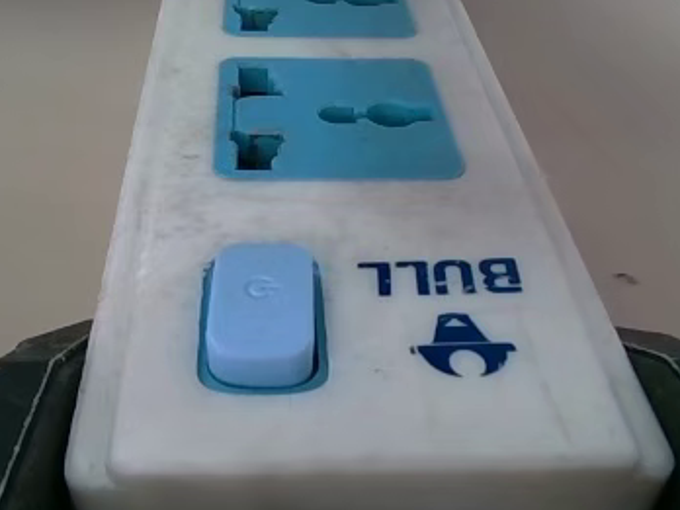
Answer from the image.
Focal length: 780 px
the switch span across: 1.0 centimeters
depth reading for the power strip: 7.2 centimeters
Distance (the switch at <260, 305>, the power strip at <360, 393>): 1.3 centimeters
